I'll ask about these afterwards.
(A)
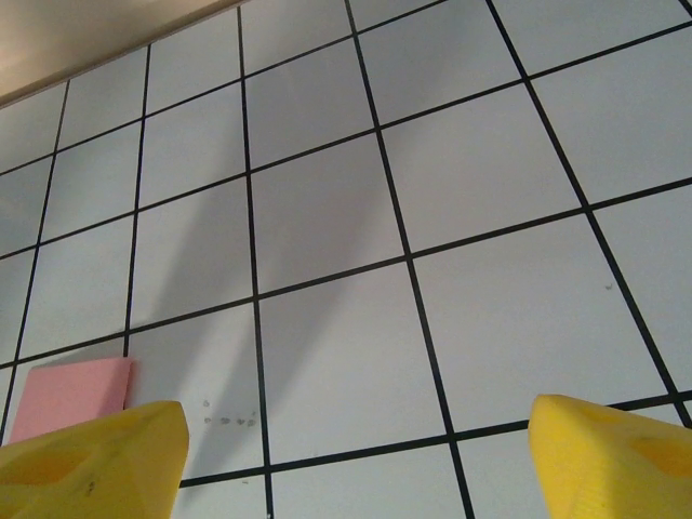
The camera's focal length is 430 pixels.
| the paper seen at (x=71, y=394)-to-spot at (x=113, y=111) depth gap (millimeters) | 110 |
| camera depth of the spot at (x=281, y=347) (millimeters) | 254 |
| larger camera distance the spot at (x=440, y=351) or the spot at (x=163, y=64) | spot at (x=163, y=64) |
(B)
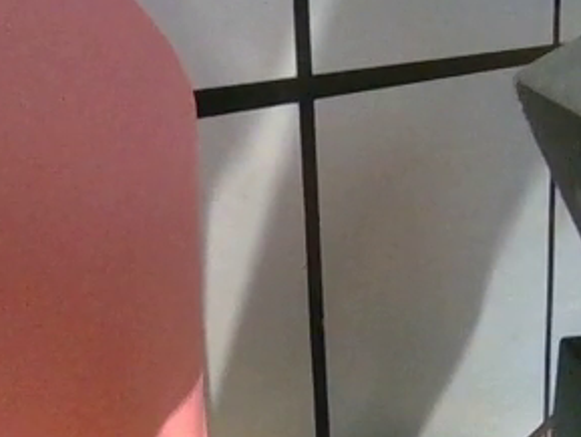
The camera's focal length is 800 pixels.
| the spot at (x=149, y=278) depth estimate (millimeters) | 104 |
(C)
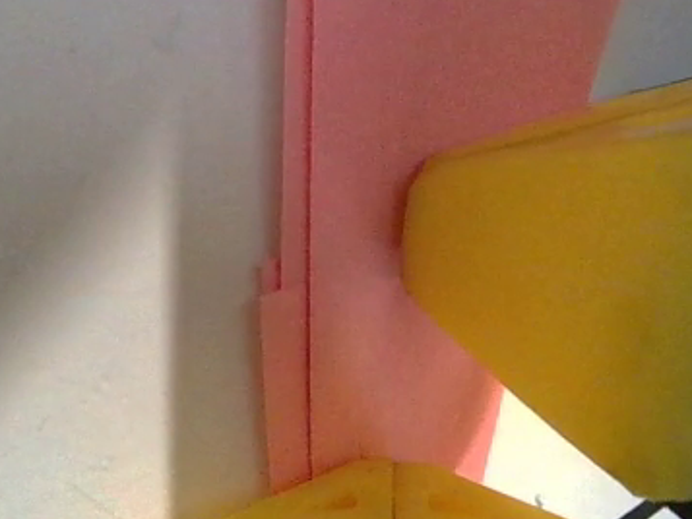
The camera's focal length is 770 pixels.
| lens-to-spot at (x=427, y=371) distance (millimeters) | 95 |
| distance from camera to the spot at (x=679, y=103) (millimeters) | 69 |
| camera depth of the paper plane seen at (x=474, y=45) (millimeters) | 91 |
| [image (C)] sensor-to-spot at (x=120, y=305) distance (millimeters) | 76 |
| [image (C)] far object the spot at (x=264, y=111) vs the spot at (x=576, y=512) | spot at (x=576, y=512) |
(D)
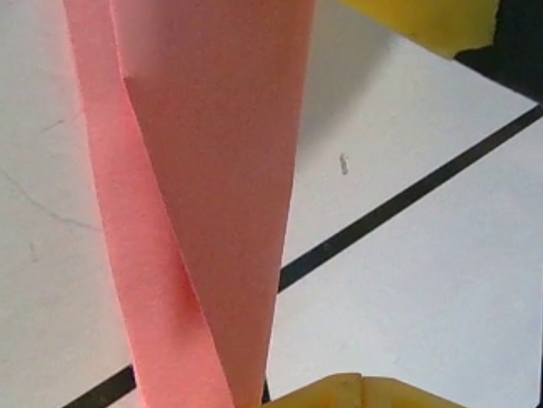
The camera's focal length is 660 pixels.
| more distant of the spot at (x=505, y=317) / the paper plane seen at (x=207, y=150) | spot at (x=505, y=317) |
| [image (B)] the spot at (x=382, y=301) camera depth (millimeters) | 152 |
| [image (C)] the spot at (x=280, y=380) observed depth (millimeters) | 85 |
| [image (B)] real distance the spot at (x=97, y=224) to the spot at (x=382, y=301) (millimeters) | 71 |
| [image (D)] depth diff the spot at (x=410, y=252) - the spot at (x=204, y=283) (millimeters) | 37 |
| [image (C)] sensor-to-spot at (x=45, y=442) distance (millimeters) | 74 |
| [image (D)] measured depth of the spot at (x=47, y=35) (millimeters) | 71 |
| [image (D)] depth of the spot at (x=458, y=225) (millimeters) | 138 |
